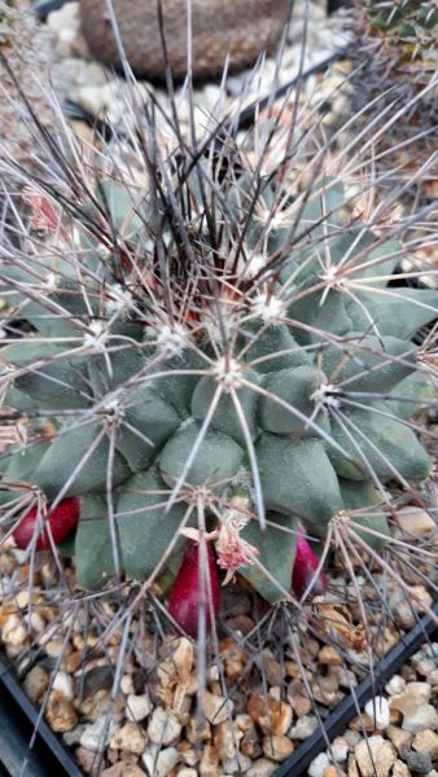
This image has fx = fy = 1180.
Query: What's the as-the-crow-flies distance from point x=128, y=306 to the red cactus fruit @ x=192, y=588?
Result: ~6.5 cm
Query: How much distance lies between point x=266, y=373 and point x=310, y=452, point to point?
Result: ~2.0 cm
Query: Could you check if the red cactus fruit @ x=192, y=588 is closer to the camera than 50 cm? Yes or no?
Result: yes
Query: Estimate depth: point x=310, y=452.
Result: ~24.5 cm
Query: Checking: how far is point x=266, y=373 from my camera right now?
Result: ~25.1 cm
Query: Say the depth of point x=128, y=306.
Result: ~23.9 cm
